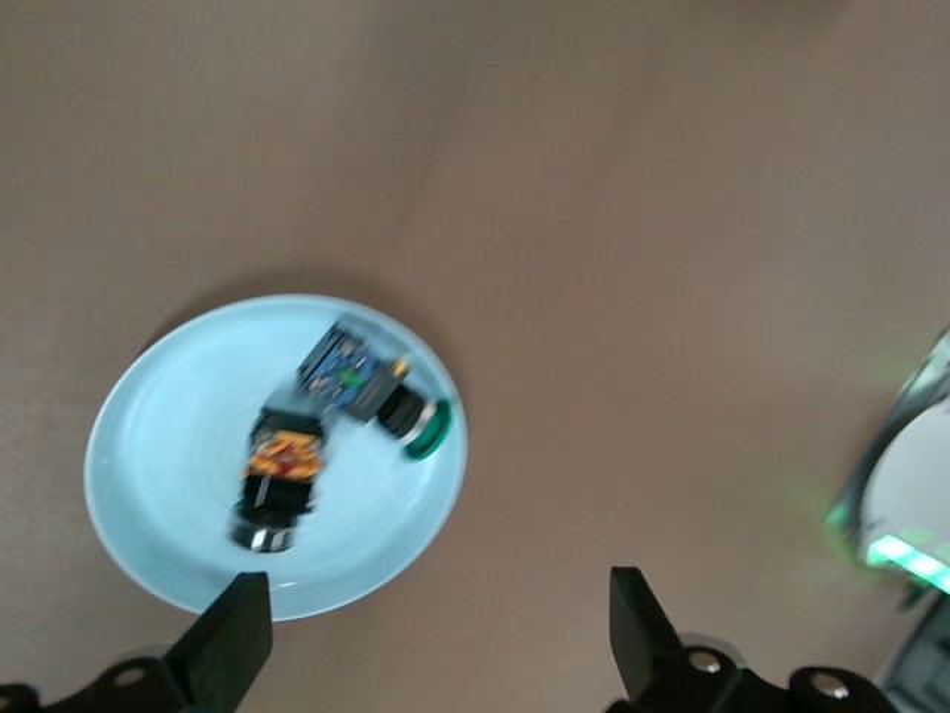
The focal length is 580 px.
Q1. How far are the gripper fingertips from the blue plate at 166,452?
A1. About 195 millimetres from the blue plate at 166,452.

